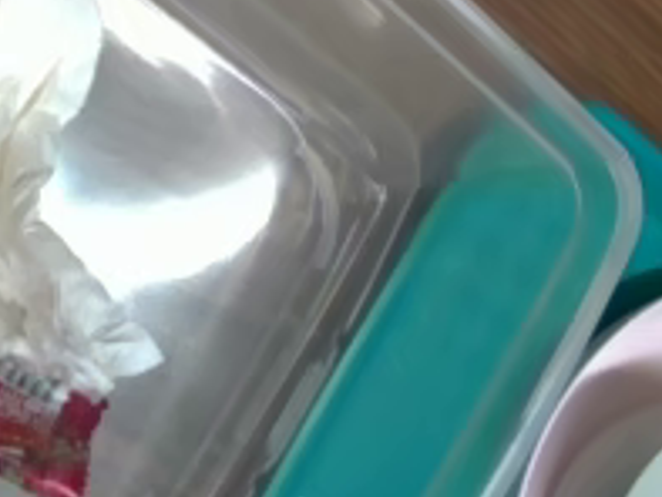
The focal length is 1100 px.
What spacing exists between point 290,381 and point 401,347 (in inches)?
1.42

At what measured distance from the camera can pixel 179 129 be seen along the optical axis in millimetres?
323

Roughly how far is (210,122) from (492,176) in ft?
0.292

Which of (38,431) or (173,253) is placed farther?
(173,253)

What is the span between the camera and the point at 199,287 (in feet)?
1.083

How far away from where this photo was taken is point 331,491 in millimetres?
336

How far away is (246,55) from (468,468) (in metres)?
0.137

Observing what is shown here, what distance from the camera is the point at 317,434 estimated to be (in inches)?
13.55

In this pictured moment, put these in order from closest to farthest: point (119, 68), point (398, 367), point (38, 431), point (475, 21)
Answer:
point (475, 21)
point (38, 431)
point (119, 68)
point (398, 367)

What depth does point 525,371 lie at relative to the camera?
0.889 feet

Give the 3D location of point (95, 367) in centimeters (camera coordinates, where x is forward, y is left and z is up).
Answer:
(28.5, 6.3, -3.2)

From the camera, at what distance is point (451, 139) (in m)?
0.343

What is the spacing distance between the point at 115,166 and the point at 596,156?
5.27 inches

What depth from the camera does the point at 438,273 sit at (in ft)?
1.129

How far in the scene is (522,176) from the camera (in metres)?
0.320

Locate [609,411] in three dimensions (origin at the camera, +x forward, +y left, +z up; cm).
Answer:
(39.5, -9.7, -5.8)

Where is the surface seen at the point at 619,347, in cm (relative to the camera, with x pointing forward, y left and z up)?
(38.9, -9.8, -3.5)

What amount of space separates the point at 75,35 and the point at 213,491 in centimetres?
14.6

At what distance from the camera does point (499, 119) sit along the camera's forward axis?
271 mm

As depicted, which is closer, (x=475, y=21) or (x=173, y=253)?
(x=475, y=21)

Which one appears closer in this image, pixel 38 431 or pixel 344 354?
pixel 38 431

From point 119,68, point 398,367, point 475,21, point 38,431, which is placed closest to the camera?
point 475,21

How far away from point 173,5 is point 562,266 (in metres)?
0.131
